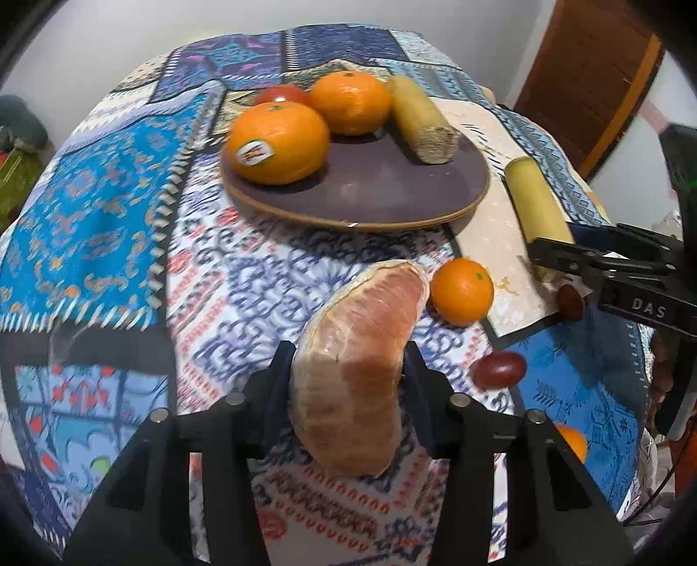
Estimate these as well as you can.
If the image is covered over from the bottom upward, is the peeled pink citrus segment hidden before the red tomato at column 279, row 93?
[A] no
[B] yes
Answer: [B] yes
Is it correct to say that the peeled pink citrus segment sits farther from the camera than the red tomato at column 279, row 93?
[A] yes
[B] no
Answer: [B] no
